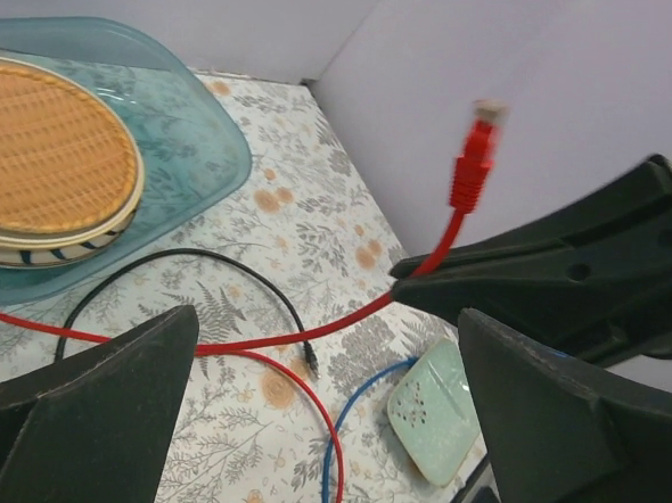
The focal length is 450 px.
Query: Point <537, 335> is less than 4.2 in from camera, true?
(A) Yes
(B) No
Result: B
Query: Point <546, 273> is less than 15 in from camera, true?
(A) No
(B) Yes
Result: B
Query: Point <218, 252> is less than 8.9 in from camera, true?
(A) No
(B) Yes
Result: A
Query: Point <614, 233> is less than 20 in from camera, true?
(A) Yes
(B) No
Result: A
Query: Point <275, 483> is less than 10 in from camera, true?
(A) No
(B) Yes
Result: A
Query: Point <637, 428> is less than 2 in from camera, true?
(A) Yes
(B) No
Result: B
